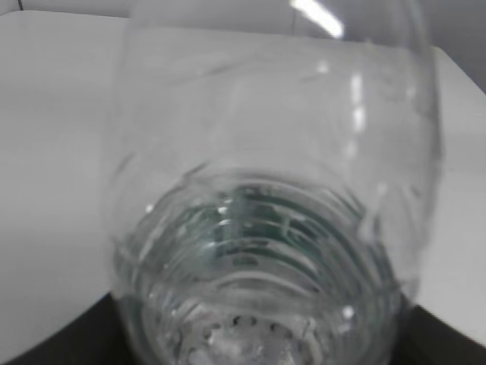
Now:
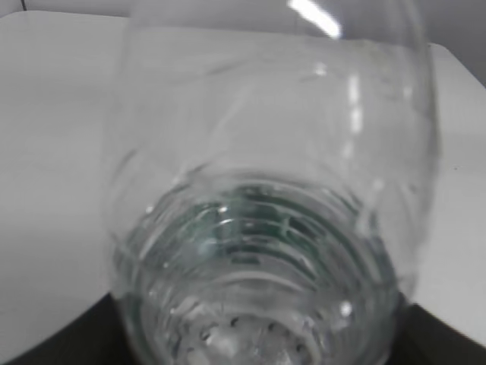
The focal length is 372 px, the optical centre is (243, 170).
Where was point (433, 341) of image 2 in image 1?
on the gripper
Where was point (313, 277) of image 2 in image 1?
[315, 277]
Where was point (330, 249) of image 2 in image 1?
[331, 249]
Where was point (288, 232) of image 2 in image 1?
[288, 233]
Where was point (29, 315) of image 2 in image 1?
[28, 316]
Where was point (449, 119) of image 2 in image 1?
[447, 120]
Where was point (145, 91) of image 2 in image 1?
[143, 91]
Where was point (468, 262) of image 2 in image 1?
[468, 262]
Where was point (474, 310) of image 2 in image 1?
[473, 310]
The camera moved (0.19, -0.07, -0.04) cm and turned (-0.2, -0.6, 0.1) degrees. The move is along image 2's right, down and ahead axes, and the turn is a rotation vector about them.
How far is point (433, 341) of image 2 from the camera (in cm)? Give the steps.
Match in image 1: it moves with the camera, so can't triangulate
Estimated depth ≈ 7.2 cm
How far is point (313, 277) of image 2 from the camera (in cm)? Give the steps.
Match in image 1: (315, 277)
Lens distortion: small
With the camera's turn undone = (315, 277) rotated by (0.2, 0.6, -0.1) degrees = (319, 276)
Shift in x = 319 − 313 = 6 px, too small to triangulate
Estimated depth ≈ 16.3 cm
